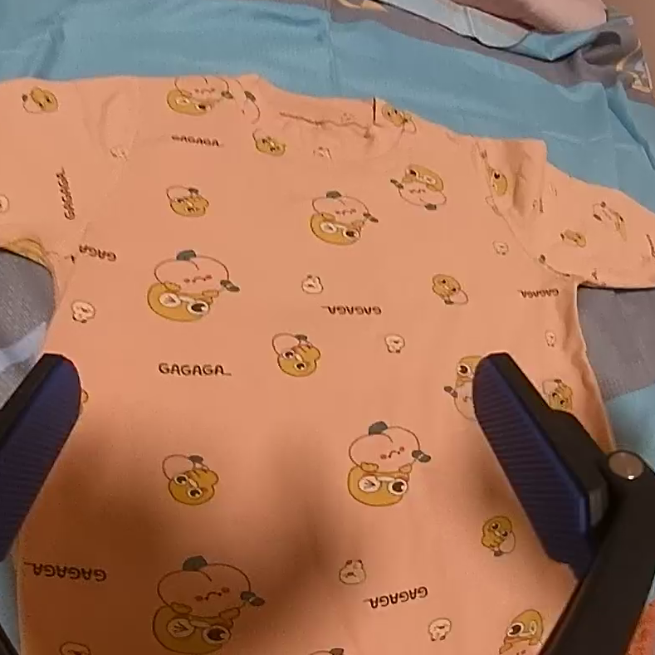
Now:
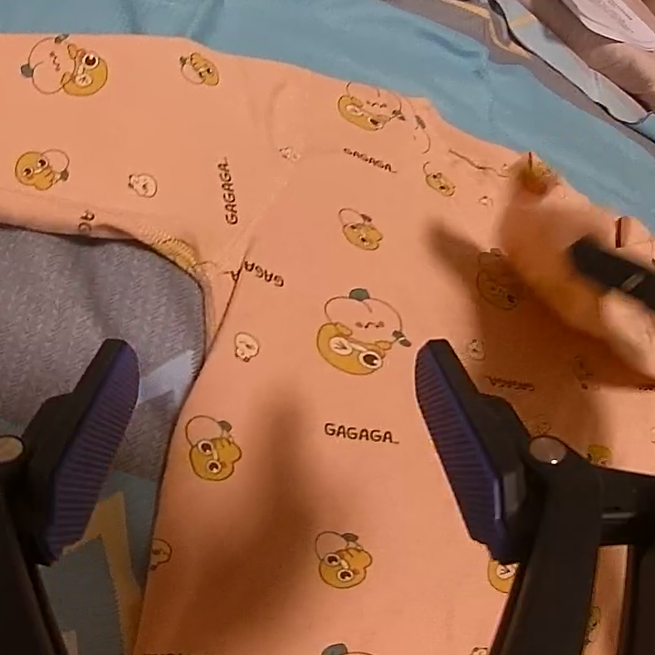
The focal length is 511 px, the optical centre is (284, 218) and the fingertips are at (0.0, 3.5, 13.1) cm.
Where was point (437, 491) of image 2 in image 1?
[275, 412]
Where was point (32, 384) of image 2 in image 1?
out of view
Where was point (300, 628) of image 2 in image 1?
[160, 543]
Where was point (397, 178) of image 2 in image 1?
[224, 151]
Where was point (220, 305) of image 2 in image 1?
[61, 283]
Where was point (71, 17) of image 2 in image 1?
out of view
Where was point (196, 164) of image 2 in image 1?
[39, 178]
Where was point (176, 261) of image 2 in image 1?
[28, 256]
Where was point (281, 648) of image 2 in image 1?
[145, 561]
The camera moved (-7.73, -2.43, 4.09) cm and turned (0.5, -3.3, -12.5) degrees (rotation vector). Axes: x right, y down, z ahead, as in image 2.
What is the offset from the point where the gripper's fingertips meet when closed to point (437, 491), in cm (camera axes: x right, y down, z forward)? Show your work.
In image 1: (275, 412)
Lens distortion: too large to triangulate
Estimated depth ≈ 19.3 cm
Right of the camera ≈ 6.7 cm
Down from the camera ≈ 11.9 cm
Offset = (right, down, depth) - fingertips = (6.7, 11.9, 19.3) - (0.0, 3.5, 13.1) = (6.7, 8.4, 6.2) cm
Between the fingers? no
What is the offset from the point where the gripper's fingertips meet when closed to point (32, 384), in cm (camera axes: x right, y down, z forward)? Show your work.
In image 1: out of view, so can't triangulate
Estimated depth ≈ 16.0 cm
Right of the camera ≈ -9.0 cm
Down from the camera ≈ 5.9 cm
Offset = (right, down, depth) - fingertips = (-9.0, 5.9, 16.0) - (0.0, 3.5, 13.1) = (-9.0, 2.4, 2.9) cm
Between the fingers? no
